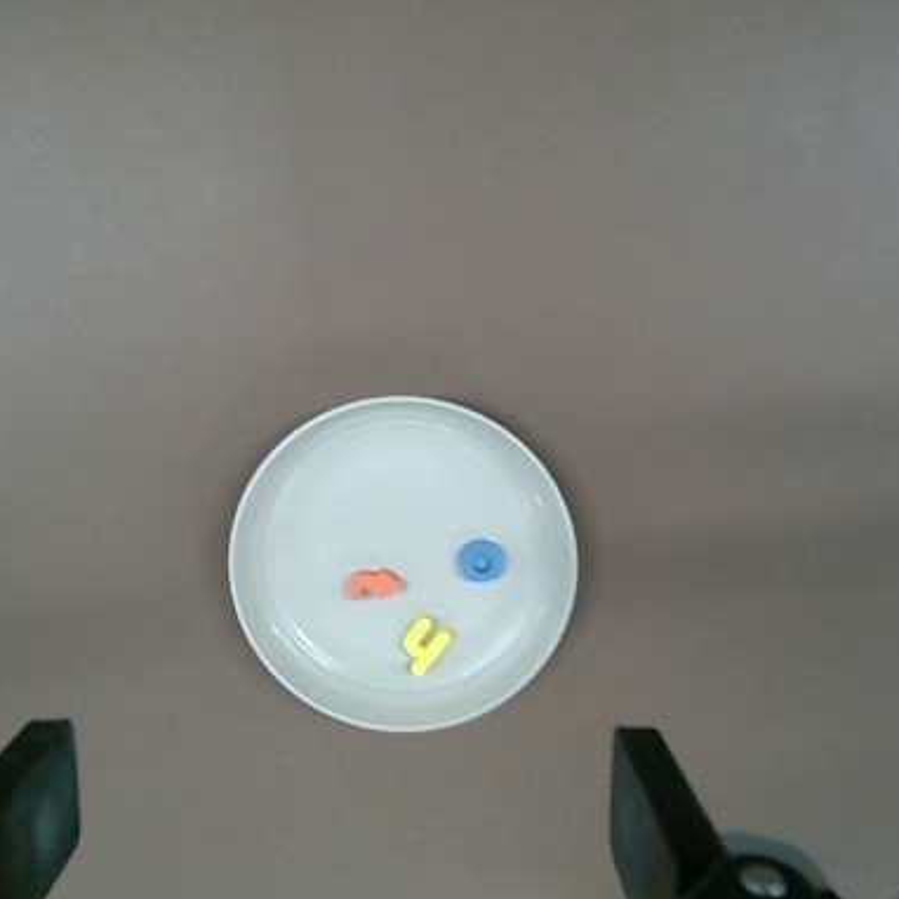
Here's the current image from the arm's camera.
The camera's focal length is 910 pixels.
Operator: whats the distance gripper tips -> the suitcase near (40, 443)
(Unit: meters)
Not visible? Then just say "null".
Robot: null
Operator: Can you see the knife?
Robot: No
